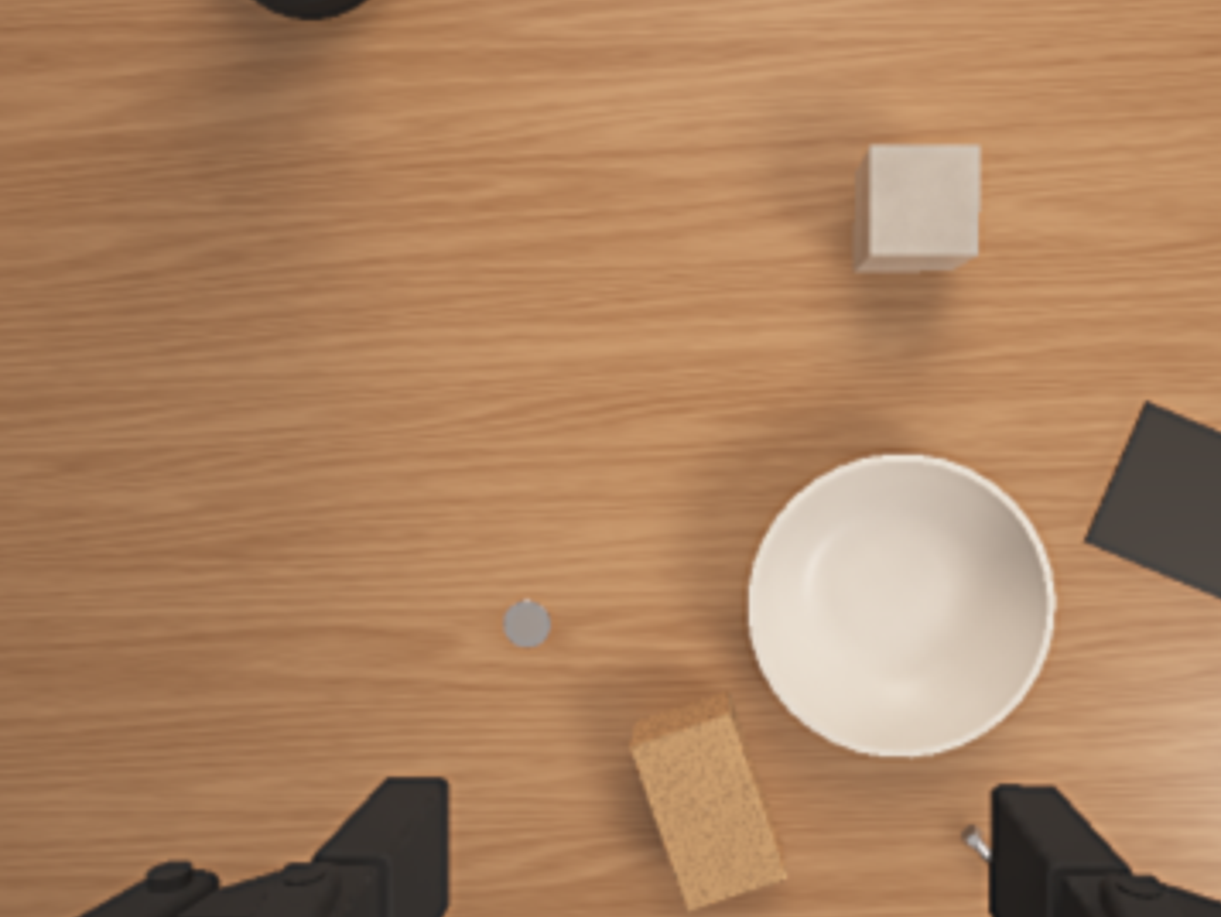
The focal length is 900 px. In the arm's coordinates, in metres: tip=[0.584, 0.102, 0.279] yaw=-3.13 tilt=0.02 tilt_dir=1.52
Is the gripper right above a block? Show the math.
Block: at (918, 207)
Spot straight below the gripper: (720, 534)
Offset right in the image ≈ 0.085 m
Offset up in the image ≈ 0.149 m
Image right, in the arm's axes = (cos(yaw), sin(yaw)) = (cos(-3.13), sin(-3.13)) = (-1.000, -0.012)
Image up, in the arm's axes = (-sin(yaw), cos(yaw)) = (0.012, -1.000)
Move = offset right * image right + offset up * image up = 0.085 * (-1.000, -0.012) + 0.149 * (0.012, -1.000) = (-0.083, -0.150) m
Goal = tip + move = (0.584, 0.102) + (-0.083, -0.150) = (0.501, -0.048) m
Distance to move = sqrt((-0.083)^2 + (-0.150)^2) = 0.171 m
Lined up (within 0.02 m)? 0.171 >= 0.02, so no
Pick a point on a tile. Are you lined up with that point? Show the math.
Tile: at (1185, 501)
Spot straight below the gripper: (720, 534)
Offset right in the image ≈ 0.223 m
Offset up in the image ≈ 0.017 m
Image right, in the arm's axes = (cos(yaw), sin(yaw)) = (cos(-3.13), sin(-3.13)) = (-1.000, -0.012)
Image up, in the arm's axes = (-sin(yaw), cos(yaw)) = (0.012, -1.000)
Move = offset right * image right + offset up * image up = 0.223 * (-1.000, -0.012) + 0.017 * (0.012, -1.000) = (-0.223, -0.020) m
Goal = tip + move = (0.584, 0.102) + (-0.223, -0.020) = (0.361, 0.082) m
Distance to move = sqrt((-0.223)^2 + (-0.020)^2) = 0.224 m
Lined up (within 0.02 m)? 0.224 >= 0.02, so no
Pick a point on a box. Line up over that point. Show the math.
Box: at (709, 802)
Spot straight below the gripper: (720, 534)
Offset right in the image ≈ -0.005 m
Offset up in the image ≈ -0.118 m
Image right, in the arm's axes = (cos(yaw), sin(yaw)) = (cos(-3.13), sin(-3.13)) = (-1.000, -0.012)
Image up, in the arm's axes = (-sin(yaw), cos(yaw)) = (0.012, -1.000)
Move = offset right * image right + offset up * image up = -0.005 * (-1.000, -0.012) + (-0.118) * (0.012, -1.000) = (0.004, 0.118) m
Goal = tip + move = (0.584, 0.102) + (0.004, 0.118) = (0.588, 0.220) m
Distance to move = sqrt(0.004^2 + 0.118^2) = 0.118 m
Lined up before the move (within 0.02 m)? 0.118 >= 0.02, so no
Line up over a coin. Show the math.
Coin: at (528, 624)
Spot straight below the gripper: (720, 534)
Offset right in the image ≈ -0.096 m
Offset up in the image ≈ -0.044 m
Image right, in the arm's axes = (cos(yaw), sin(yaw)) = (cos(-3.13), sin(-3.13)) = (-1.000, -0.012)
Image up, in the arm's axes = (-sin(yaw), cos(yaw)) = (0.012, -1.000)
Move = offset right * image right + offset up * image up = -0.096 * (-1.000, -0.012) + (-0.044) * (0.012, -1.000) = (0.095, 0.045) m
Goal = tip + move = (0.584, 0.102) + (0.095, 0.045) = (0.679, 0.147) m
Distance to move = sqrt(0.095^2 + 0.045^2) = 0.105 m
Lined up before the move (within 0.02 m)? 0.105 >= 0.02, so no
